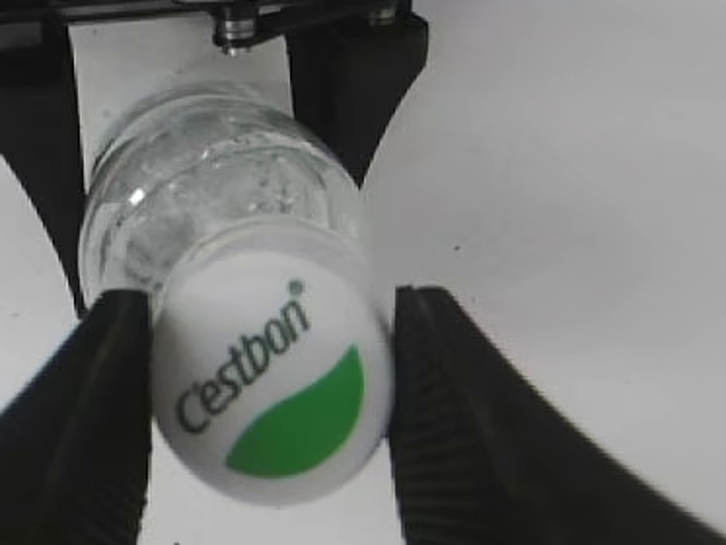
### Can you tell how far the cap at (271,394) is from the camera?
12 cm, roughly.

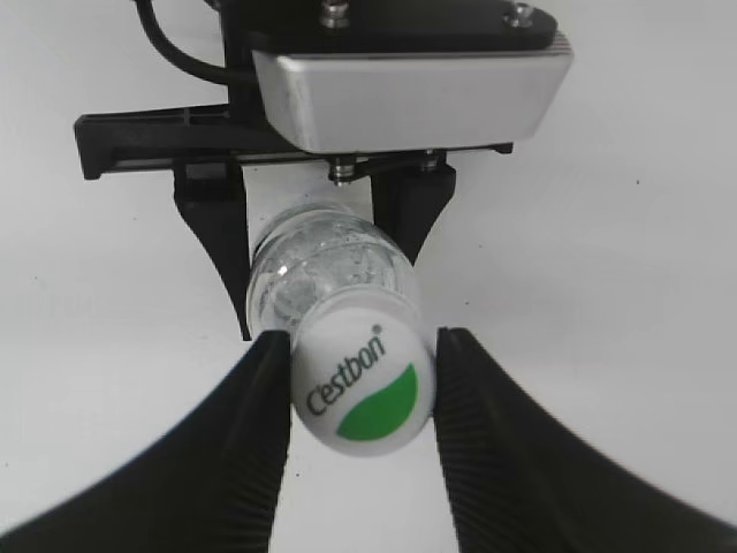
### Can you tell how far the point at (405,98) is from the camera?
13 cm, roughly.

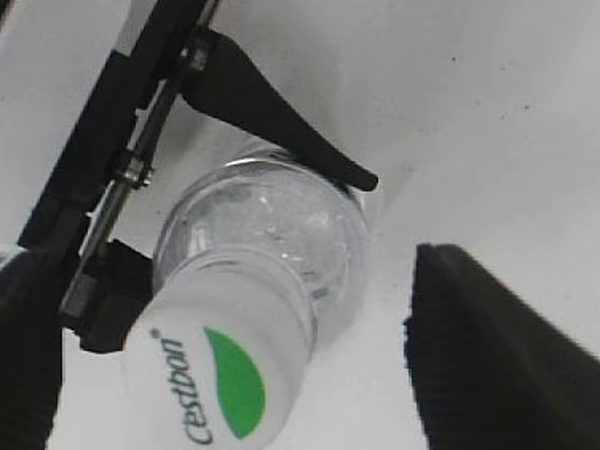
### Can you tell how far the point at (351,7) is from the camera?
30 cm, roughly.

